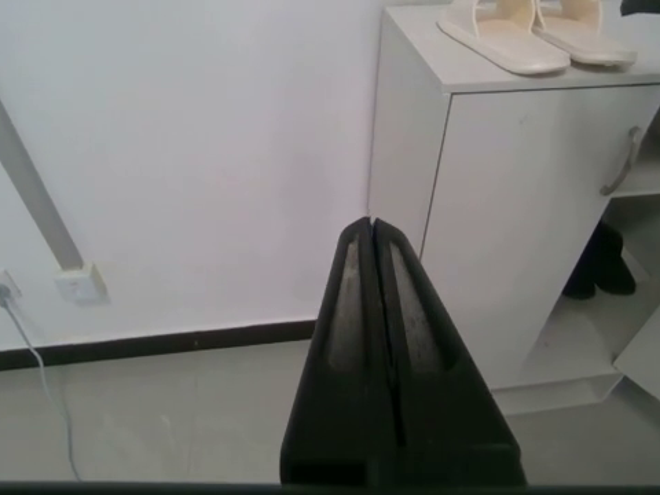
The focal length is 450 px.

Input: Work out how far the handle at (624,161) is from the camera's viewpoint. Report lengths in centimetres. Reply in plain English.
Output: The z-distance from the camera to the handle at (624,161) is 40.9 cm.
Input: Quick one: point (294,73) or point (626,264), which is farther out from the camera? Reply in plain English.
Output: Ranking point (626,264) and point (294,73) by depth, the farther comes out as point (626,264).
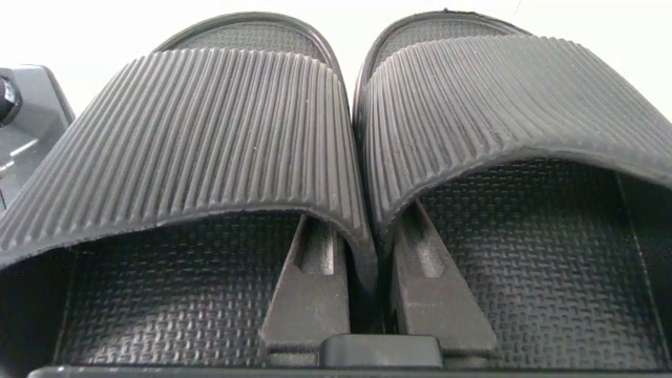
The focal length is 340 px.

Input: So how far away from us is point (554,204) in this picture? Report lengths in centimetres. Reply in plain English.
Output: Looking through the camera, point (554,204) is about 12.6 cm away.
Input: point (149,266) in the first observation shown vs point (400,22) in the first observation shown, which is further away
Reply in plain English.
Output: Of point (149,266) in the first observation shown and point (400,22) in the first observation shown, the more distant from the viewpoint is point (149,266) in the first observation shown.
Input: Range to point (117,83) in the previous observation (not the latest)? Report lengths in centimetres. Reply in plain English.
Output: Measured from the camera, point (117,83) in the previous observation (not the latest) is 52.2 cm away.
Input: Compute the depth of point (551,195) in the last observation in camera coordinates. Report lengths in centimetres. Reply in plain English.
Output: The estimated depth of point (551,195) in the last observation from the camera is 12.8 cm.
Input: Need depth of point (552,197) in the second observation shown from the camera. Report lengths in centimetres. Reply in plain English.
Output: Point (552,197) in the second observation shown lies at roughly 12.7 cm from the camera.
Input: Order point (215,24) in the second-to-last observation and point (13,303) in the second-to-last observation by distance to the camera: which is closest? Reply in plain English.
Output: Between point (13,303) in the second-to-last observation and point (215,24) in the second-to-last observation, the nearer to the camera turns out to be point (215,24) in the second-to-last observation.
